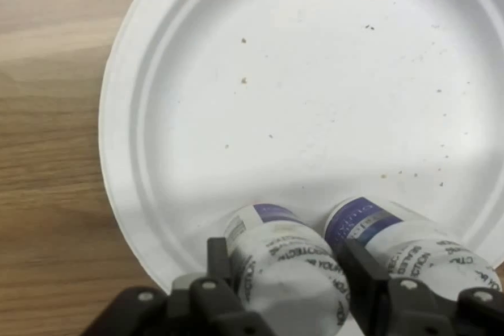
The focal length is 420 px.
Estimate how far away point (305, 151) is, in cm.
21.6
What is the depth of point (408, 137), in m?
0.21
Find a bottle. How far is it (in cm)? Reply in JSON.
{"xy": [412, 246], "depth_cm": 15.7}
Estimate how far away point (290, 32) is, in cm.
20.0
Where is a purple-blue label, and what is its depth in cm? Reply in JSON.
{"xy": [361, 213], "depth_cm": 19.5}
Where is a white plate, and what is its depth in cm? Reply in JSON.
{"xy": [298, 104], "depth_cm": 21.0}
